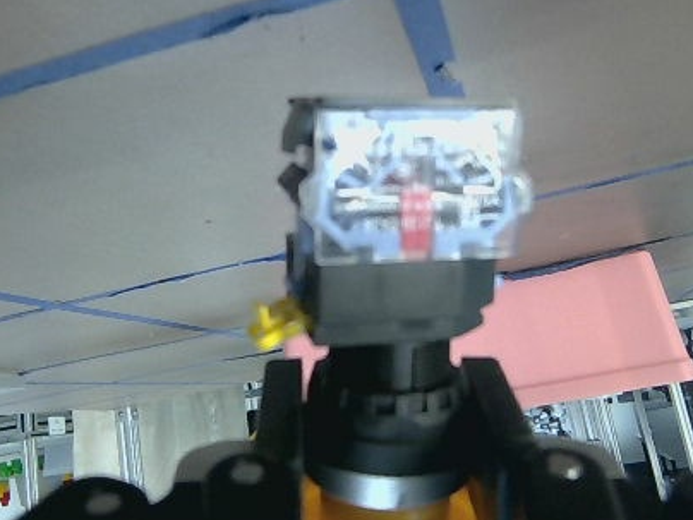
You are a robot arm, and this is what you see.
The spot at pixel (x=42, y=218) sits 29.4 cm from the camera.
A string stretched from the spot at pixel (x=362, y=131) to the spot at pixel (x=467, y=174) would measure 1.7 cm.
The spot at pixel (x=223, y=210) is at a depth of 32.6 cm.
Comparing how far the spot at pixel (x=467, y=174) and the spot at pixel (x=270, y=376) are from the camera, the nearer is the spot at pixel (x=467, y=174).
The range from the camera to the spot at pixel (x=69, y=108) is 20.6 cm.
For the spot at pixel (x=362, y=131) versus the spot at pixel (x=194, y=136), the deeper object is the spot at pixel (x=194, y=136).
